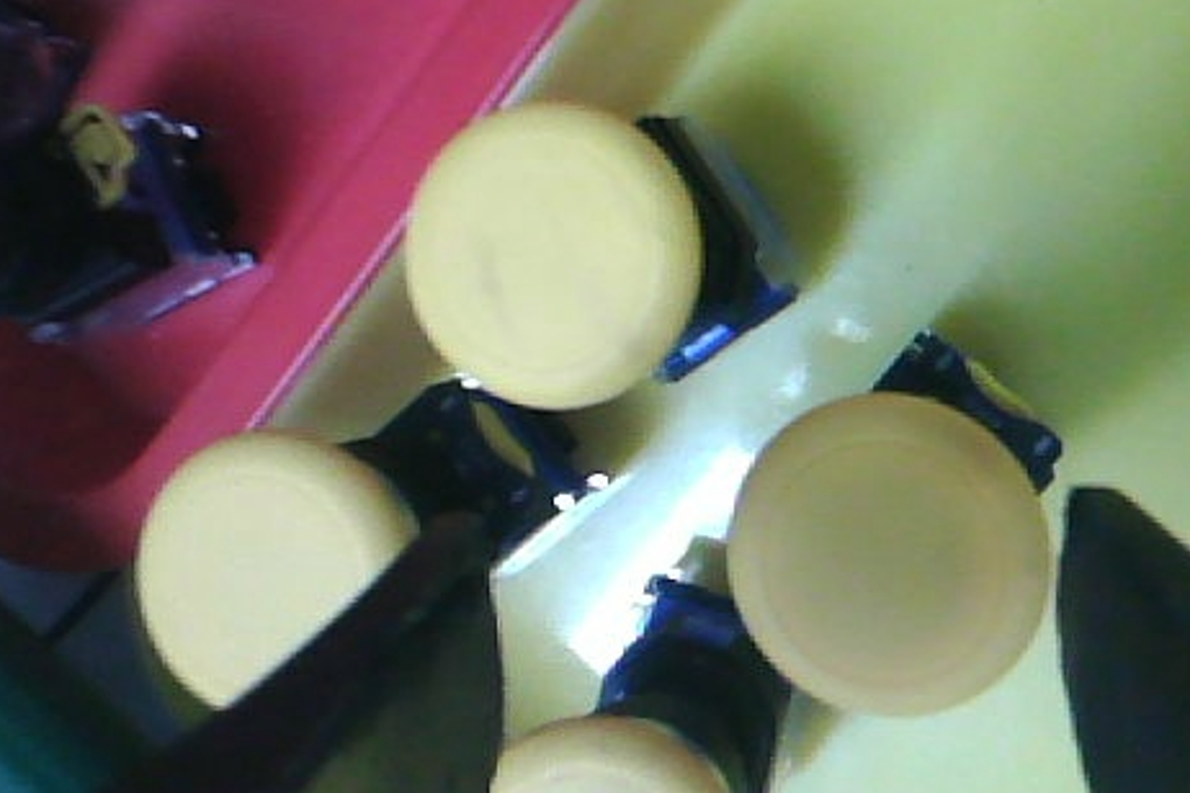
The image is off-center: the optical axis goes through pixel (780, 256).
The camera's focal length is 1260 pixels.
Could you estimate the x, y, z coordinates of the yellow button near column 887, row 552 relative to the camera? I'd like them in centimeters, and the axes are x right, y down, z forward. (1.2, 3.4, 14.5)
